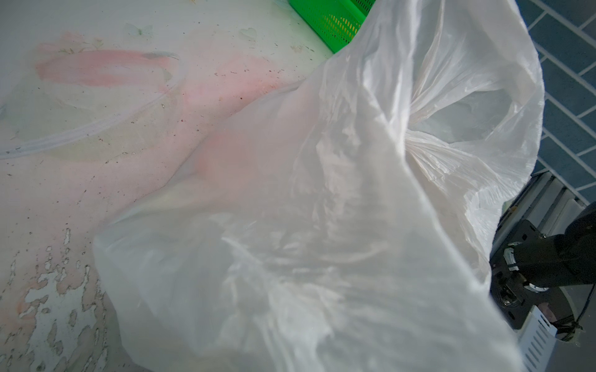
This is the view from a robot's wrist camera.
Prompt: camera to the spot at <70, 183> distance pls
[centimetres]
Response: About 24 centimetres

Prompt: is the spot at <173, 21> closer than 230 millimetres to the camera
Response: No

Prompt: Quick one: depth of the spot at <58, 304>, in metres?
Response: About 0.19 metres

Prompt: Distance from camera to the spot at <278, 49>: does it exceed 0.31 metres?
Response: Yes

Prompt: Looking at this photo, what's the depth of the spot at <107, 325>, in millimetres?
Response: About 194 millimetres

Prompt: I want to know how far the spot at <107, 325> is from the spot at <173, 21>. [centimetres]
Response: About 47 centimetres

